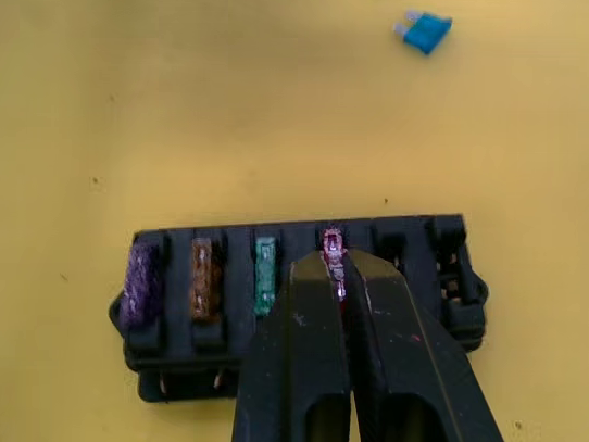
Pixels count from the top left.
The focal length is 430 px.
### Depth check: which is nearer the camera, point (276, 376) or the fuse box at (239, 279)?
Point (276, 376).

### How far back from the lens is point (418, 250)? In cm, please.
11.9 cm.

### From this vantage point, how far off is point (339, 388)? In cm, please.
5.8 cm.

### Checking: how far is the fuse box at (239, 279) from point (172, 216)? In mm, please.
41 mm.

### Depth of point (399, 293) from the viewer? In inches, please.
2.9 in.

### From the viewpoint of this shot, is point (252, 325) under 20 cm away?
Yes.

